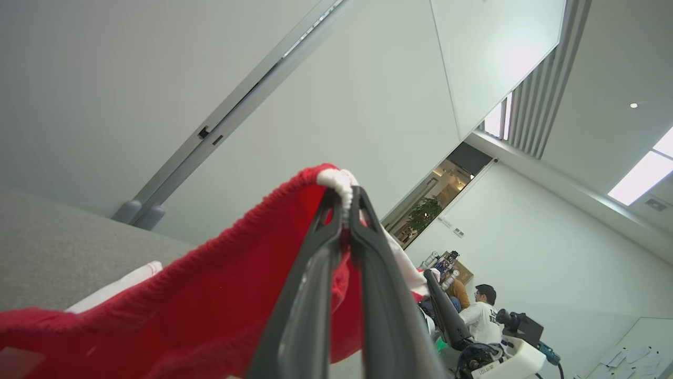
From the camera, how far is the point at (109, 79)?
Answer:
about 0.436 metres
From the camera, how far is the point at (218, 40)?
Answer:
about 0.499 metres
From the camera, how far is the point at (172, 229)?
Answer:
about 0.704 metres
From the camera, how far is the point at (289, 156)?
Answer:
about 0.757 metres
